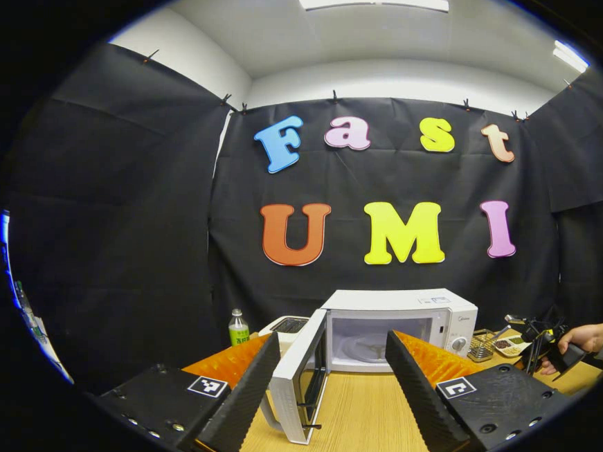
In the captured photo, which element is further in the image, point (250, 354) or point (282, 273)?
point (282, 273)

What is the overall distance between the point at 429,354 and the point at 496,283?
3.159 feet

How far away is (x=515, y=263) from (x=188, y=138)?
1681mm

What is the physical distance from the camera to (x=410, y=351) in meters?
0.10

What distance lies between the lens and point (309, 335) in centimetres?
34.2

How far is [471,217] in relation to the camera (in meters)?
0.75

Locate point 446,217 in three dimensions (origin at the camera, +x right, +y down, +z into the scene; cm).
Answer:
(60.4, -4.8, 78.9)

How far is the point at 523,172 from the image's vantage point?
67.0cm

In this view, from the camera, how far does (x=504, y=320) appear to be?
595mm

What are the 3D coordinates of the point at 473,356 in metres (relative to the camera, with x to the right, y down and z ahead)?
(0.489, 0.443, 0.395)

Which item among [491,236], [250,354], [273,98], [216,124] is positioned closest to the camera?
[250,354]

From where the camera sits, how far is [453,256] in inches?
29.15

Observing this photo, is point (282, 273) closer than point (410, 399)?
No

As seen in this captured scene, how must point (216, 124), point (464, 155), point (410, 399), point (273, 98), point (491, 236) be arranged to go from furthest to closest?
1. point (273, 98)
2. point (216, 124)
3. point (464, 155)
4. point (491, 236)
5. point (410, 399)

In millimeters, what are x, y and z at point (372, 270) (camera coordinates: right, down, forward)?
(281, 204, 829)

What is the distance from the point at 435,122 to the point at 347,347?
1204mm

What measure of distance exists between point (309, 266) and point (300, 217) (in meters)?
0.24

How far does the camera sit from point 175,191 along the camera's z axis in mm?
860

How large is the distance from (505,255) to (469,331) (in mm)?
572

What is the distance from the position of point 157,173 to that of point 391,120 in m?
1.12

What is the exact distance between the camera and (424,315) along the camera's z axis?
1.408 ft

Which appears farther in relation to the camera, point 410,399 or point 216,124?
point 216,124

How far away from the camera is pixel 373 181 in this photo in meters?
0.91
